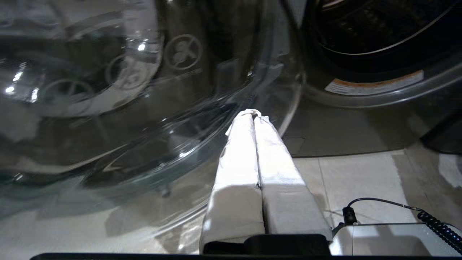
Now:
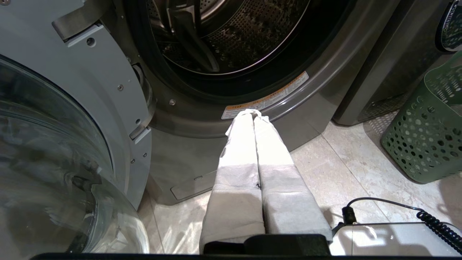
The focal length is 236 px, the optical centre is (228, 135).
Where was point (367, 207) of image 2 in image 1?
hidden
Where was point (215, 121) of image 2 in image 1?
[319, 89]
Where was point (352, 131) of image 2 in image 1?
[442, 159]
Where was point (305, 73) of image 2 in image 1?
[421, 72]
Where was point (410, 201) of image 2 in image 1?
out of view
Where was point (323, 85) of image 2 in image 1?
[436, 90]
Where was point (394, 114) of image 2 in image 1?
out of view
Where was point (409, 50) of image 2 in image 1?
out of view
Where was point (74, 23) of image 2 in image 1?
out of view
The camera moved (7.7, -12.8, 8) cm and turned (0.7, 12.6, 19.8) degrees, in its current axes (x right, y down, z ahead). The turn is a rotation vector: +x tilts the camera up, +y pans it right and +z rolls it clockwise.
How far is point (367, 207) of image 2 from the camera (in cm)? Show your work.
Same point in image 1: hidden, so can't triangulate
Depth ≈ 78.0 cm
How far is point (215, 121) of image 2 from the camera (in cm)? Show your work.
Same point in image 1: (319, 89)
Lens distortion: small
Corrected for the turn = (319, 89) rotated by (-0.7, -12.6, -19.8) degrees = (245, 76)
Disparity in y = 76 − 121 = -45 px
Pixels from centre = 76 − 135 = -59 px
Depth = (focal length × move down − pixels from centre × move ahead) ÷ disparity = (236 × (-12.8) − (-59) × 8) ÷ (-45) = (-3020.8 − (-472)) ÷ (-45) = -2548.8 ÷ (-45) = 56.6 cm
